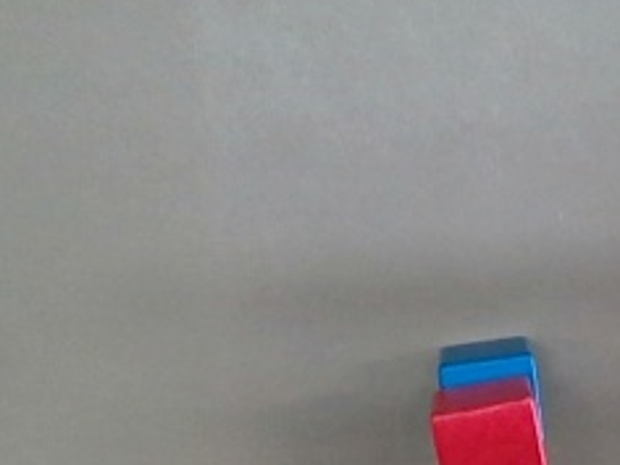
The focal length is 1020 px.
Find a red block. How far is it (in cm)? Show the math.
Location: (487, 429)
Edges: (438, 453), (541, 435)
Apparent size = sqrt((541 - 438)^2 + (453 - 435)^2) = 105 px
True size: about 4.9 cm
Distance from the camera = focal length * true size / apparent size = 1020 * 4.9 / 105 = 47.6 cm
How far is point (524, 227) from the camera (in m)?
0.554
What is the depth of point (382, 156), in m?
0.551
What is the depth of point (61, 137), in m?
0.556
